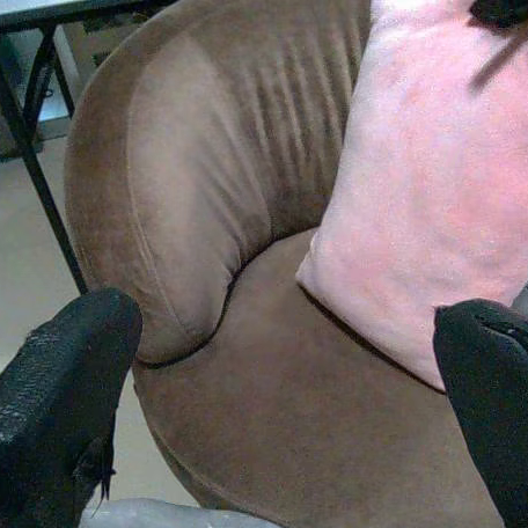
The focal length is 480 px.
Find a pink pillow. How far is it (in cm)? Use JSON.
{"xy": [477, 133], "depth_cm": 42.3}
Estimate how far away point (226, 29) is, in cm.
65.1
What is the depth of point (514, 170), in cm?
41.3
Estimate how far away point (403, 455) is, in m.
0.490
